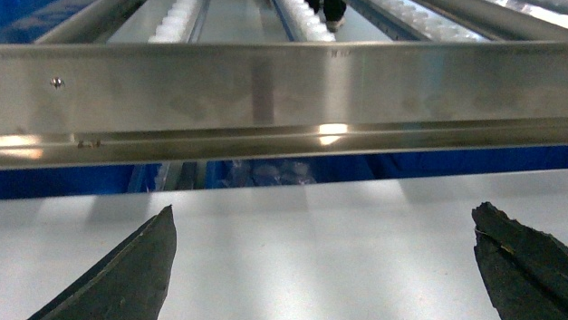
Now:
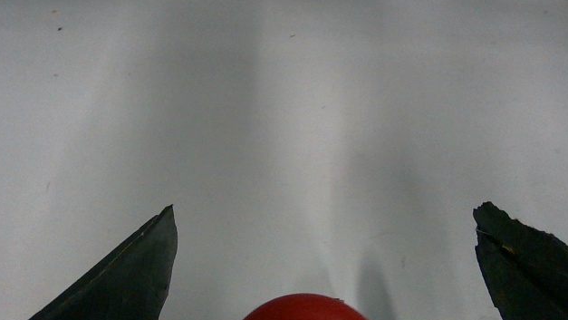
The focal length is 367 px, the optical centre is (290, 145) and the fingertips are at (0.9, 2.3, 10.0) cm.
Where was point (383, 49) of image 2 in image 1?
[318, 248]
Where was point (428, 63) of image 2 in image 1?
[343, 254]
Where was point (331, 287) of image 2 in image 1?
out of view
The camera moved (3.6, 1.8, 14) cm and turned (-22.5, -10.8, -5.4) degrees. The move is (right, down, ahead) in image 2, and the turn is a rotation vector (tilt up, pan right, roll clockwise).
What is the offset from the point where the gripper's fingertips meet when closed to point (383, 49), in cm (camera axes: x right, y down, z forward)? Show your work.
Match in image 1: (318, 248)
Lens distortion: small
With the camera's turn undone = (318, 248) rotated by (22.5, 10.8, 5.4) degrees = (385, 107)
Disparity in y = 107 − 49 = 58 px
Pixels from centre = 107 − 145 = -38 px
Depth = (focal length × move down − pixels from centre × move ahead) ÷ disparity = (367 × 1.8 − (-38) × 14) ÷ 58 = (660.6 − (-532)) ÷ 58 = 1192.6 ÷ 58 = 20.6 cm
Right of the camera = (x − centre x) × depth ÷ focal length = (383 − 290) × 20.6 ÷ 367 = 5.2 cm
Down from the camera = (y − centre y) × depth ÷ focal length = (49 − 145) × 20.6 ÷ 367 = -5.4 cm
From the fingertips = (right, down, depth) − fingertips = (5.2, -5.4, 20.6) − (0.9, 2.3, 10.0) = (4.3, -7.7, 10.6) cm
Between the fingers? no
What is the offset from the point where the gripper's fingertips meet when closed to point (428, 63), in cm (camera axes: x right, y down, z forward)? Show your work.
Match in image 1: (343, 254)
Lens distortion: small
With the camera's turn undone = (343, 254) rotated by (22.5, 10.8, 5.4) degrees = (410, 116)
Disparity in y = 116 − 63 = 53 px
Pixels from centre = 116 − 145 = -29 px
Depth = (focal length × move down − pixels from centre × move ahead) ÷ disparity = (367 × 1.8 − (-29) × 14) ÷ 53 = (660.6 − (-406)) ÷ 53 = 1066.6 ÷ 53 = 20.1 cm
Right of the camera = (x − centre x) × depth ÷ focal length = (428 − 290) × 20.1 ÷ 367 = 7.6 cm
Down from the camera = (y − centre y) × depth ÷ focal length = (63 − 145) × 20.1 ÷ 367 = -4.5 cm
From the fingertips = (right, down, depth) − fingertips = (7.6, -4.5, 20.1) − (0.9, 2.3, 10.0) = (6.7, -6.8, 10.1) cm
Between the fingers? no
